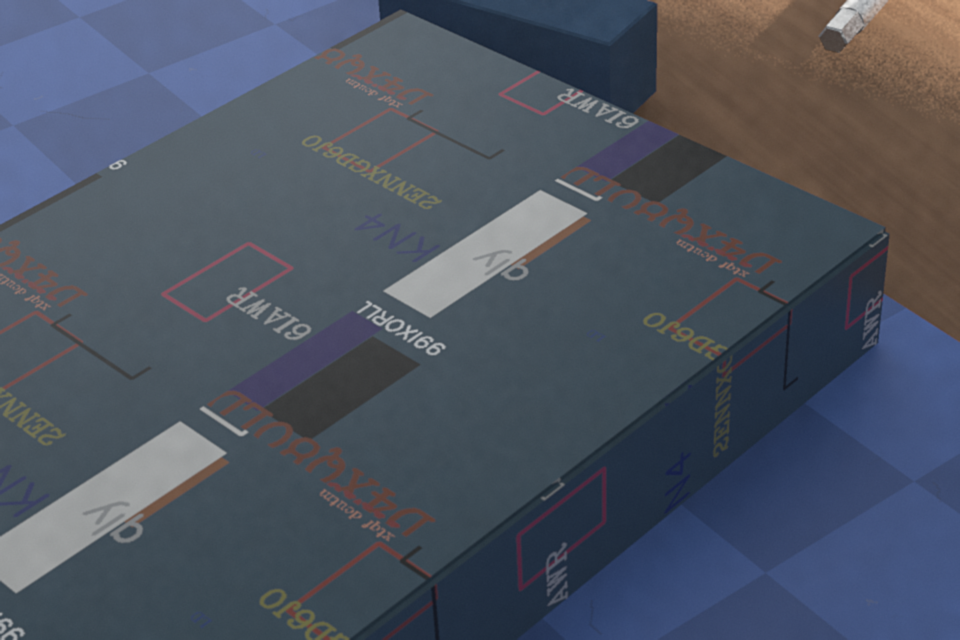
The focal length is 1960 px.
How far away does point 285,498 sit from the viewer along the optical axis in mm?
315

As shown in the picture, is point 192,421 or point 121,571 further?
point 192,421

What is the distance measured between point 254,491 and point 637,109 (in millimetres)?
177

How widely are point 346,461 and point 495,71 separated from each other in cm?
12.4

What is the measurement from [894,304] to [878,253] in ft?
0.09

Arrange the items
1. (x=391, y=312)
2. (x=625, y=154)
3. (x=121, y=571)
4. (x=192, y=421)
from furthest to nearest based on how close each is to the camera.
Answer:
1. (x=625, y=154)
2. (x=391, y=312)
3. (x=192, y=421)
4. (x=121, y=571)

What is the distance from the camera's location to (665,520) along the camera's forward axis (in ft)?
1.13

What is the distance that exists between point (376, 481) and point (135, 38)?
208 millimetres

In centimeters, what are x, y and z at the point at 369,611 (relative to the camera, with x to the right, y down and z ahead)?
(-1.7, 4.4, 29.4)

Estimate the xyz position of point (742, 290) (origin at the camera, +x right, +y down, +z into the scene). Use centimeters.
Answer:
(4.7, -0.5, 35.2)

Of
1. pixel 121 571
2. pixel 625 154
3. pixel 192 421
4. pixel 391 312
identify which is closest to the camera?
pixel 121 571

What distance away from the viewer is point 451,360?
1.117 ft

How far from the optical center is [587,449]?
321 millimetres

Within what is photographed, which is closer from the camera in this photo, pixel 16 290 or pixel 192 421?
pixel 192 421

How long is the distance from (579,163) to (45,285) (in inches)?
4.16

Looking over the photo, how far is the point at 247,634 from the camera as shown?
29.2cm

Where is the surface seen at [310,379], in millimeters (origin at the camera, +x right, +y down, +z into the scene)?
(-29, 10, 338)

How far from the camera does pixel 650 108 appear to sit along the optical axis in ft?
1.50

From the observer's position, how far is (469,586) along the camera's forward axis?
307mm

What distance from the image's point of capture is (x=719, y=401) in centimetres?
34.3

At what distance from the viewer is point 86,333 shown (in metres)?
0.35

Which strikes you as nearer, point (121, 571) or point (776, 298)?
point (121, 571)

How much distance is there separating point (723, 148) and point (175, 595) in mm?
194
